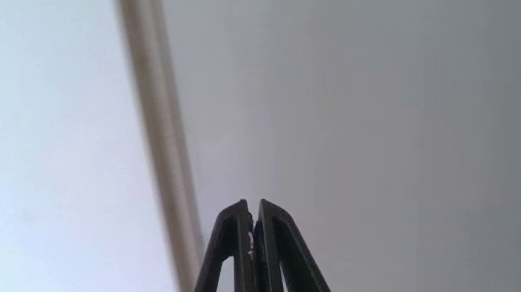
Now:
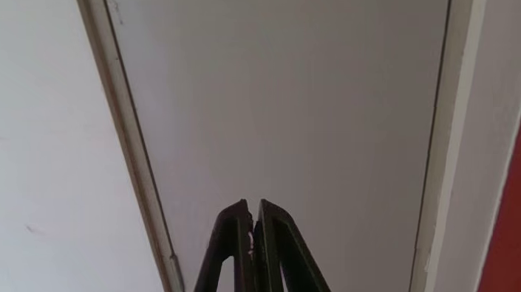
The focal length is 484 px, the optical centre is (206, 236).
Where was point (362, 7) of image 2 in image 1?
[509, 285]
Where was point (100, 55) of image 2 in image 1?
out of view
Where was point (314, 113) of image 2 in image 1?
out of view
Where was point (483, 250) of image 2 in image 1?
out of view
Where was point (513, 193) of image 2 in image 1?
out of view
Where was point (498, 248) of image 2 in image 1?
out of view
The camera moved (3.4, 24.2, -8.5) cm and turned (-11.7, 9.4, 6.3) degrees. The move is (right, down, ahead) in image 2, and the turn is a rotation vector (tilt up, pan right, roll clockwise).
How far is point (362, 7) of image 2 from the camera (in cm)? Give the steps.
Match in image 1: (509, 285)
Lens distortion: small
Without the rotation = (509, 285) rotated by (11.7, -9.4, -6.3) degrees = (407, 159)
Parallax in y = 159 − 7 = 152 px
Pixels from centre = 159 − 236 = -77 px
Depth = (focal length × move down − pixels from centre × move ahead) / parallax = (484 × 24.2 − (-77) × (-8.5)) / 152 = (11712.8 − 654.5) / 152 = 11058.3 / 152 = 72.8 cm
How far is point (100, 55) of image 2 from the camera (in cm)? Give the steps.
Match in image 1: out of view, so can't triangulate
Estimated depth ≈ 76.4 cm
